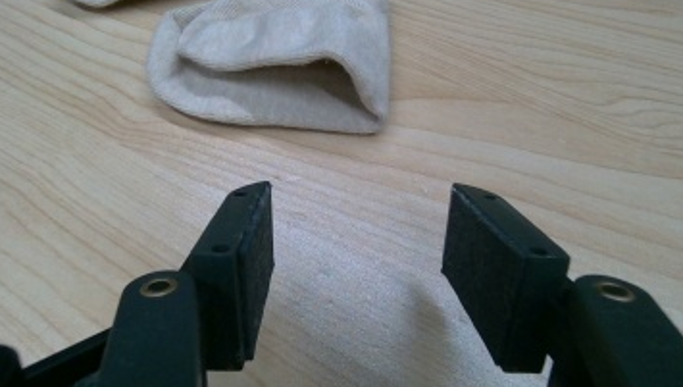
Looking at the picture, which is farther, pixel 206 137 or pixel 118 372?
pixel 206 137

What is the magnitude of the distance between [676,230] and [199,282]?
0.455 feet

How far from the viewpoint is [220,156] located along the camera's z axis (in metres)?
0.141

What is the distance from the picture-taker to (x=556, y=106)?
0.519 feet

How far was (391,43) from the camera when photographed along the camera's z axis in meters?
0.178

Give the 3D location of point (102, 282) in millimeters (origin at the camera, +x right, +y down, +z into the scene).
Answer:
(-67, 25, 115)

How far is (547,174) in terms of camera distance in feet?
0.458

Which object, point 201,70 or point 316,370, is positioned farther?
point 201,70

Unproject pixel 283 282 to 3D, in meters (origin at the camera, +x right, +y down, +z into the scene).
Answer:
(-0.016, 0.025, 0.116)

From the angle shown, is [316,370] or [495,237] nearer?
[495,237]

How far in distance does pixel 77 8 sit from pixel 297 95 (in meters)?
0.122

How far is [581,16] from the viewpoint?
0.630 feet

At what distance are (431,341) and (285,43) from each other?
0.346 feet

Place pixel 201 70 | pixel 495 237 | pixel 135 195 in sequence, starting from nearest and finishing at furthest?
pixel 495 237 → pixel 135 195 → pixel 201 70

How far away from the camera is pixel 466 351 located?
107mm

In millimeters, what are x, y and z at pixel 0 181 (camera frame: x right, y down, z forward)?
(-113, -4, 133)

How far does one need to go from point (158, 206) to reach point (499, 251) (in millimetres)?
101

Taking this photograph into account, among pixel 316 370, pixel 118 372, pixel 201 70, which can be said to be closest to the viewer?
pixel 118 372

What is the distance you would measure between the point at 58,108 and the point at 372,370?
0.145 m

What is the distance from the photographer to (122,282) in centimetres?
11.5

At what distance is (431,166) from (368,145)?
0.89 inches

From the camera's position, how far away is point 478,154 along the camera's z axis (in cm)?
14.4

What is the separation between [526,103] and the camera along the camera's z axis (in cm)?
15.9
